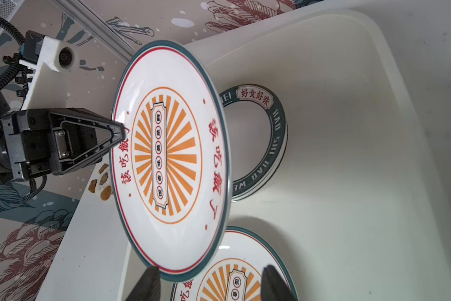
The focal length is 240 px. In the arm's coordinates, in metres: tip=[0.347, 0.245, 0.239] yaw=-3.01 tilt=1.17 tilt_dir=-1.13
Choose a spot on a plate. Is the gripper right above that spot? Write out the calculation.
Plate: pixel (170, 167)
Spot straight below the gripper: (333, 297)
Offset right in the picture ≈ -0.066 m
Offset up in the picture ≈ 0.084 m
Picture right, in the arm's axes = (cos(yaw), sin(yaw)) = (cos(-3.01), sin(-3.01)) = (-0.991, -0.131)
Picture up, in the arm's axes = (-sin(yaw), cos(yaw)) = (0.131, -0.991)
Move = offset right × picture right + offset up × picture up = -0.066 × (-0.991, -0.131) + 0.084 × (0.131, -0.991) = (0.076, -0.075) m
Goal = tip + move = (0.347, 0.245) + (0.076, -0.075) = (0.423, 0.170) m
Distance to move = √(0.076² + (-0.075)²) = 0.107 m
Lined up (within 0.02 m)? 0.107 ≥ 0.02, so no
